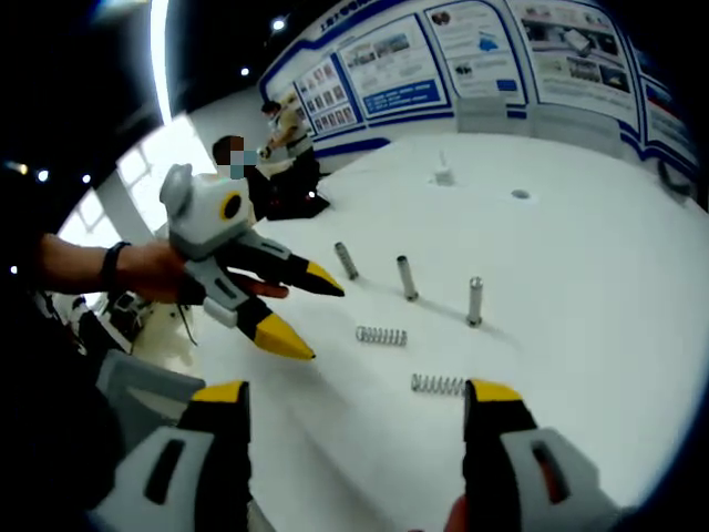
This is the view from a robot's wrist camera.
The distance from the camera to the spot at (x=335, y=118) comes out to 9 ft.
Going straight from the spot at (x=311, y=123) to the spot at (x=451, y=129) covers 7 ft.
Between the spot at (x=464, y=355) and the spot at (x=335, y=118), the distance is 11 ft.
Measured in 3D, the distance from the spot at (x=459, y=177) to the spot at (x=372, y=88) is 8 ft.
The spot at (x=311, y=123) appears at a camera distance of 10 ft.
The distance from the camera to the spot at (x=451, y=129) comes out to 6 ft.
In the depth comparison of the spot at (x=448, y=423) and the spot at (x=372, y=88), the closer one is the spot at (x=448, y=423).
